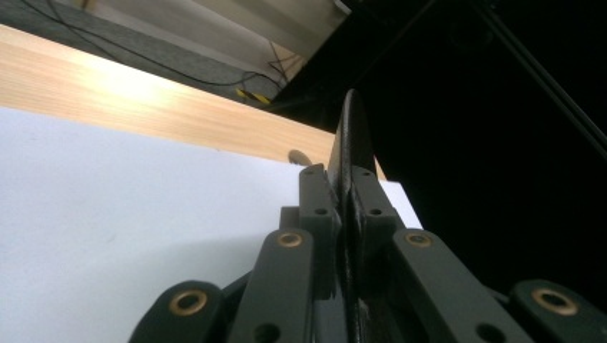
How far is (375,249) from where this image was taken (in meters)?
0.077

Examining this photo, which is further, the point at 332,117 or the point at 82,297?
the point at 332,117

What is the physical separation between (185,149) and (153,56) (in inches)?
51.66

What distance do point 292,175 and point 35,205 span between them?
0.790 ft

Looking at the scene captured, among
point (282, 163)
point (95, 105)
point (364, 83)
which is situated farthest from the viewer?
point (364, 83)

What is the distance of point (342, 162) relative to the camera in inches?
4.61

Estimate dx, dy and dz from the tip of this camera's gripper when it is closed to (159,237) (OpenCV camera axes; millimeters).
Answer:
(-112, 40, 106)

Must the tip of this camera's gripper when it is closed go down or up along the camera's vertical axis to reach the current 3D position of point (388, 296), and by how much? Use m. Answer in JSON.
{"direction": "down", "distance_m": 0.023}

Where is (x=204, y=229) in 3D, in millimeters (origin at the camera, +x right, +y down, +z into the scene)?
(-80, 46, 248)

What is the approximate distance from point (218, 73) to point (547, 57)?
55.50 inches

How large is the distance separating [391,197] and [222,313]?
0.511 metres

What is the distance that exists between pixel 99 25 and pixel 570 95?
1.743 metres

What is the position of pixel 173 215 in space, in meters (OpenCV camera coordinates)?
(-0.099, 0.033, 0.237)

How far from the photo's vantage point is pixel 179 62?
146.2 cm

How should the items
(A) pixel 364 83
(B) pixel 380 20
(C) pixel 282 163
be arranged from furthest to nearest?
(A) pixel 364 83 > (B) pixel 380 20 > (C) pixel 282 163

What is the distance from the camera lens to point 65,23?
3.702 ft

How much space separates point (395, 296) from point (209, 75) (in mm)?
1667

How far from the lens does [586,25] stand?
987mm

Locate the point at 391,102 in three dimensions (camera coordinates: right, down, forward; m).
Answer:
(0.396, -0.315, 1.400)

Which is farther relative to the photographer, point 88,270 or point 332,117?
point 332,117

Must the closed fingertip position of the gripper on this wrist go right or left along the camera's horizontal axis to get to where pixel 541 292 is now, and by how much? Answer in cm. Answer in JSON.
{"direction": "right", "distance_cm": 3.5}

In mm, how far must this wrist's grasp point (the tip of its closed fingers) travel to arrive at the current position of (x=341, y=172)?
8

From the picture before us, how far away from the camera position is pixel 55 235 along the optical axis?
178 mm

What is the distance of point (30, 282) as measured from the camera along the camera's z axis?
160 millimetres

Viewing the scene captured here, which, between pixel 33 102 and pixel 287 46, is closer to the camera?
pixel 33 102

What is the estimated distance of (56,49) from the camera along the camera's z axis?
0.263 meters

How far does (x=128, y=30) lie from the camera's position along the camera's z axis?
4.321ft
